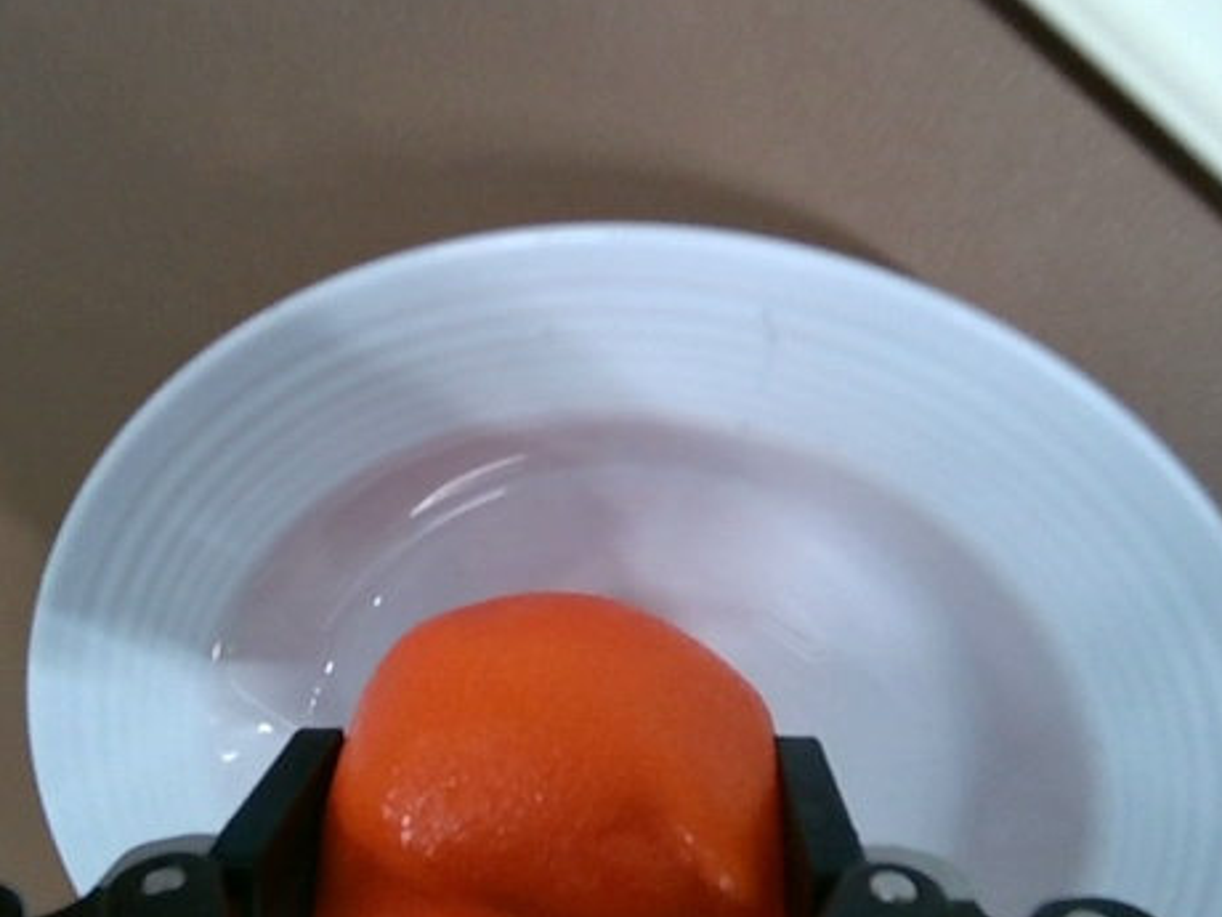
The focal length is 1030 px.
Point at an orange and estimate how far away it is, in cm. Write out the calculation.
Location: (551, 819)
Opposite edges: (328, 822), (779, 822)
Apparent size = 779 − 328 = 451 px
Actual size ≈ 5.9 cm
Distance = focal length × actual size ÷ apparent size = 1030 × 5.9 ÷ 451 = 13.5 cm
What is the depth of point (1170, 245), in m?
0.16
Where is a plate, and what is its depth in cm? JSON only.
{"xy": [758, 439], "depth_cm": 15.9}
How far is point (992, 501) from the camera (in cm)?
15.4
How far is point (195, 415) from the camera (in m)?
0.16
